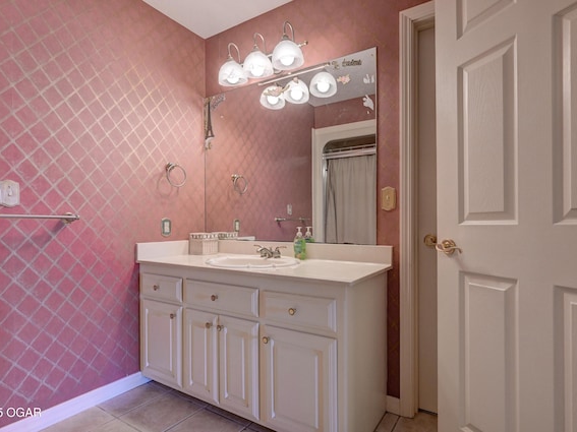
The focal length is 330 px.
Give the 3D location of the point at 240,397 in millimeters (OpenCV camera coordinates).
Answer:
(-232, 885, 1581)

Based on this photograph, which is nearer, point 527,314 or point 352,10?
point 527,314

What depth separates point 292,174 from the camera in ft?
6.92

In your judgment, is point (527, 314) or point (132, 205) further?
point (132, 205)

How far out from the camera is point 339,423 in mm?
1319

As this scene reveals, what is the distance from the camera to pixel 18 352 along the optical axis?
1.57 metres

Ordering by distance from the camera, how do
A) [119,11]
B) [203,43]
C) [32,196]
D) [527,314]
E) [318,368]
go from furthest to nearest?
[203,43] → [119,11] → [32,196] → [318,368] → [527,314]

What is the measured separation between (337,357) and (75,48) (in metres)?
2.06

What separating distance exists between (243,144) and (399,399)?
186cm

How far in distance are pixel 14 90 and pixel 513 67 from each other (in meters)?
2.12

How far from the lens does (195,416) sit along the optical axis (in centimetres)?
173

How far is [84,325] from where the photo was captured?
182 cm

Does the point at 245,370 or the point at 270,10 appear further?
the point at 270,10

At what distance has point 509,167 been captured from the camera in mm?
1099

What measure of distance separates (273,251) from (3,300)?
1.36 metres

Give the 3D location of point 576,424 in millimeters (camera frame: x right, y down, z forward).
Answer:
(844, 612, 944)

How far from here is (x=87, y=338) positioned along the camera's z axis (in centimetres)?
183

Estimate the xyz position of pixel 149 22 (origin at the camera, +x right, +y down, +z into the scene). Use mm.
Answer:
(-909, -1261, 2132)

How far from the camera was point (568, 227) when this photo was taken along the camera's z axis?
947 millimetres

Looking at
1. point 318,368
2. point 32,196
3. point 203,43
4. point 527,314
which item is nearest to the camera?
point 527,314

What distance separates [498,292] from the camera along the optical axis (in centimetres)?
113

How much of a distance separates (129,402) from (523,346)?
1978mm

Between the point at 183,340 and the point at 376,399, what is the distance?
3.48 ft
